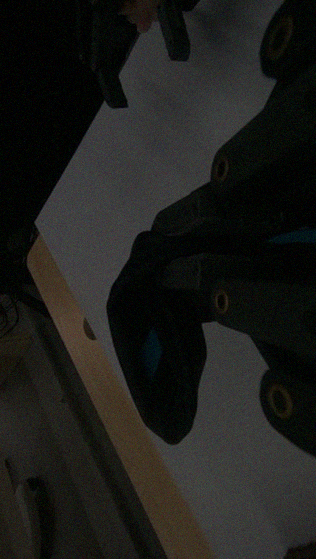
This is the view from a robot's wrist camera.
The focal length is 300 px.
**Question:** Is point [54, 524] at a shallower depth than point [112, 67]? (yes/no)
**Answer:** No.

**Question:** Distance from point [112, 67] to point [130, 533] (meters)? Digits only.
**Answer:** 1.53

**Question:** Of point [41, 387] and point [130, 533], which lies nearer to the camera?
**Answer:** point [130, 533]

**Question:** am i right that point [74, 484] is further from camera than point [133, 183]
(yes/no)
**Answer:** Yes.

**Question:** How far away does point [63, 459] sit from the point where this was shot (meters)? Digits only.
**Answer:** 1.46

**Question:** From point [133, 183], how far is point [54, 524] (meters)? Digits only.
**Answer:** 1.78

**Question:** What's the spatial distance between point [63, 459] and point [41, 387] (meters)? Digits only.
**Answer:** 0.38

